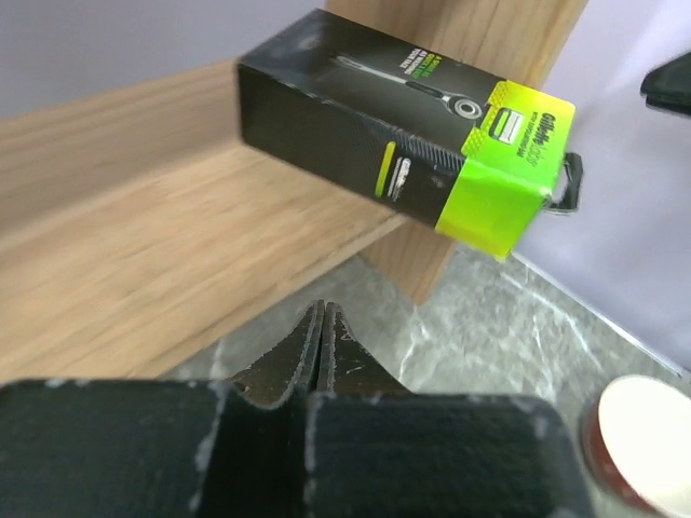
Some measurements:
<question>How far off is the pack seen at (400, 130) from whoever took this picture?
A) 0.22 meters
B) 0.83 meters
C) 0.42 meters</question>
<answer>A) 0.22 meters</answer>
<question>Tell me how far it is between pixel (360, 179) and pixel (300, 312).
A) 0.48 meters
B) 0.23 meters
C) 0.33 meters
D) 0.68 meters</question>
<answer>B) 0.23 meters</answer>
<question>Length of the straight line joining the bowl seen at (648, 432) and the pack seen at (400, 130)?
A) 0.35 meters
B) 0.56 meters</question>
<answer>A) 0.35 meters</answer>
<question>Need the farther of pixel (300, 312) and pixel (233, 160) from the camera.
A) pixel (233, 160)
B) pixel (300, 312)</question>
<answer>B) pixel (300, 312)</answer>
